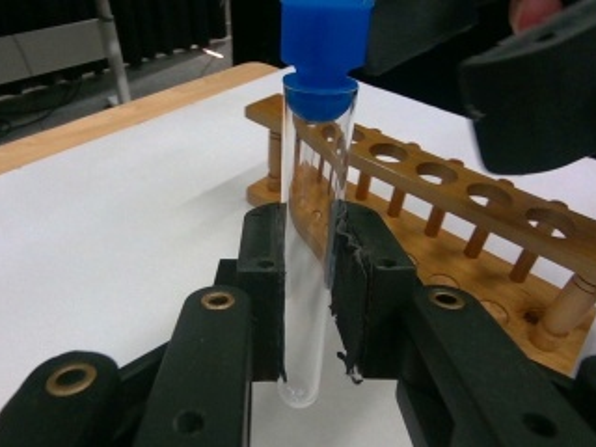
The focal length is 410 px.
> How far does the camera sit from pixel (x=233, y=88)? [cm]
The depth of pixel (x=233, y=88) is 51.5 cm.
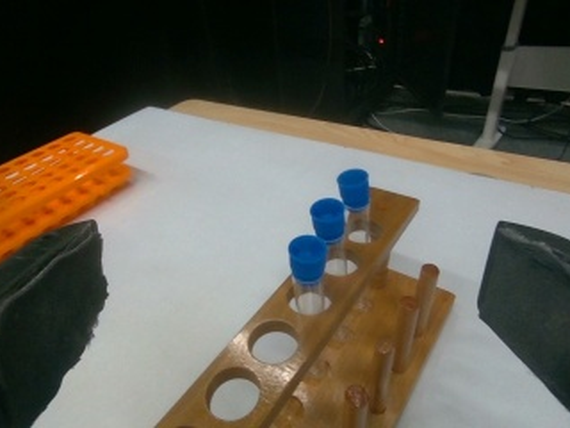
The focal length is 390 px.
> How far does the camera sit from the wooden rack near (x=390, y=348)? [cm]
The depth of the wooden rack near (x=390, y=348) is 18.4 cm.
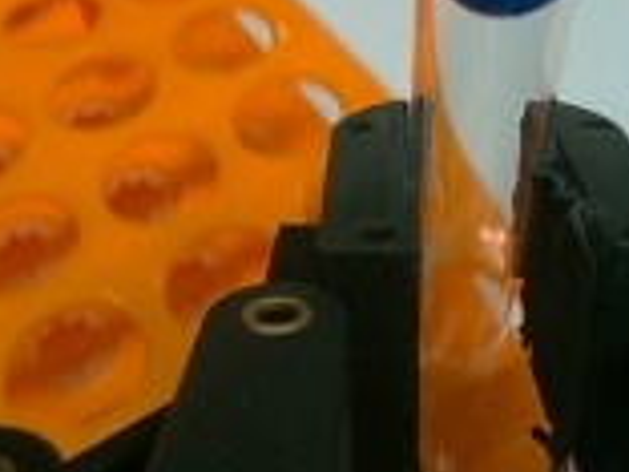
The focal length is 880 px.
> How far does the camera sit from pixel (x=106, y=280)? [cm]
The depth of pixel (x=106, y=280) is 12.6 cm.
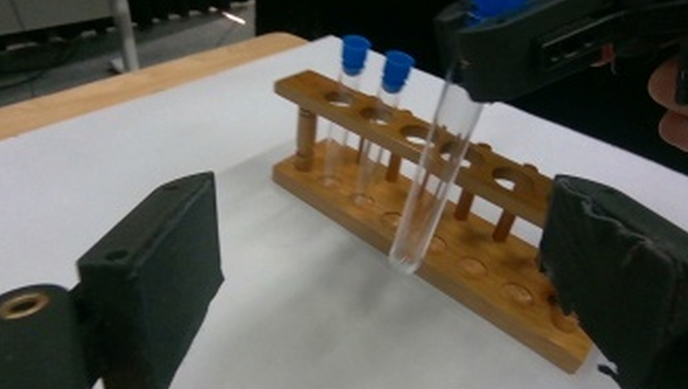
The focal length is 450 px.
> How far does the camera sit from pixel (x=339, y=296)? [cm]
The depth of pixel (x=339, y=296) is 27.6 cm.
